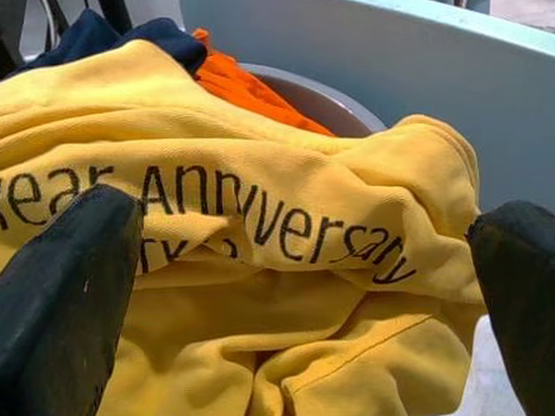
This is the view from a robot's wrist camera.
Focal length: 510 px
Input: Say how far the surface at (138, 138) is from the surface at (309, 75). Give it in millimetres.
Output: 213mm.
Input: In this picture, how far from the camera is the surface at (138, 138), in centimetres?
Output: 23.7cm.
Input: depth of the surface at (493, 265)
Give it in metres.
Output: 0.096m.
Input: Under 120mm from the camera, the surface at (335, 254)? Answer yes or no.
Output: No.
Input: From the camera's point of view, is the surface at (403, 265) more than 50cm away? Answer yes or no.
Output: No.
